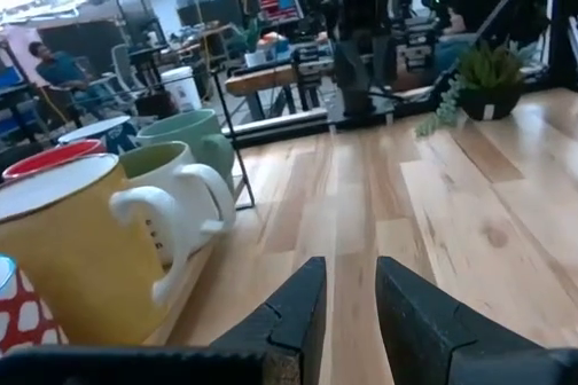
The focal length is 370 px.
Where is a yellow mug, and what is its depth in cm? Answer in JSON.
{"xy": [52, 219], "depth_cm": 20.3}
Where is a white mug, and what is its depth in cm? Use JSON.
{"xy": [189, 187], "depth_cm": 32.1}
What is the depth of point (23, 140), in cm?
372.6
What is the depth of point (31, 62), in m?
3.78
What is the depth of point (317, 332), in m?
0.07
